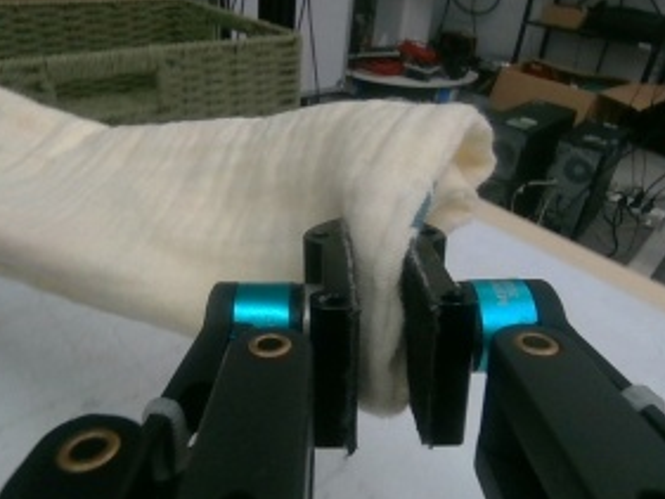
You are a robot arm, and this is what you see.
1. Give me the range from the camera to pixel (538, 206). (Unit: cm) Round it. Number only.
173
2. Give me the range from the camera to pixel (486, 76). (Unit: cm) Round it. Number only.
320
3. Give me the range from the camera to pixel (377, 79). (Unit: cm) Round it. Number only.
283
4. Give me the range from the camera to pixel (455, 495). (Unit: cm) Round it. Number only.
24
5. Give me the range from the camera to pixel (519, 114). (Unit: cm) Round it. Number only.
171
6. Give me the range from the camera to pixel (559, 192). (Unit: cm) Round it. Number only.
167
